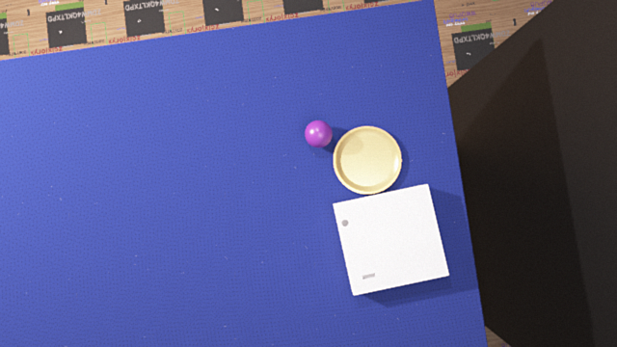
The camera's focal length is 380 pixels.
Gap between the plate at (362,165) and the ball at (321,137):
1.9cm
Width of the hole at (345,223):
1.5cm
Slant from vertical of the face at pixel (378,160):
90°
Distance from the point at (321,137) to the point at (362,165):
11.5cm
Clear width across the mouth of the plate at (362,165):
13.4cm
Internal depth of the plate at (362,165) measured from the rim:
0.8cm
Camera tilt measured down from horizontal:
87°
